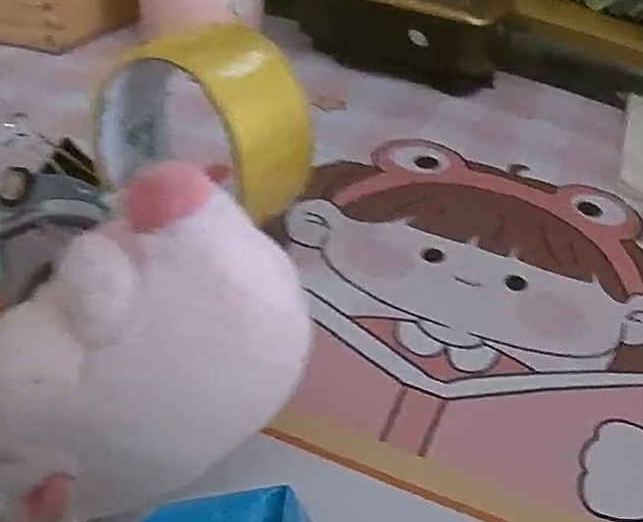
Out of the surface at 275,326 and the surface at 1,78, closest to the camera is the surface at 275,326.
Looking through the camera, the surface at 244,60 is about 25.9 centimeters away.
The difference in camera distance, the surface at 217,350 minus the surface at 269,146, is -8.6 centimeters.
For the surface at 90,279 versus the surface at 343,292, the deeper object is the surface at 343,292.
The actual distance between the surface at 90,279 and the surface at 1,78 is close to 34.2 centimeters.
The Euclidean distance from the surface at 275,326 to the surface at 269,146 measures 9.7 centimeters.
